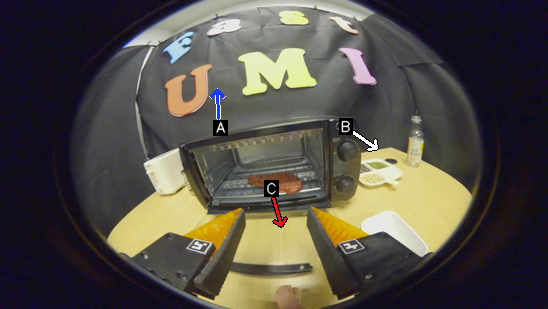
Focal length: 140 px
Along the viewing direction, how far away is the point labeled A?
55.1 centimetres
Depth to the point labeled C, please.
23.4 centimetres
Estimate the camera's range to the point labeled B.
63.1 centimetres
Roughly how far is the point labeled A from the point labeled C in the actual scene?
68.6 centimetres
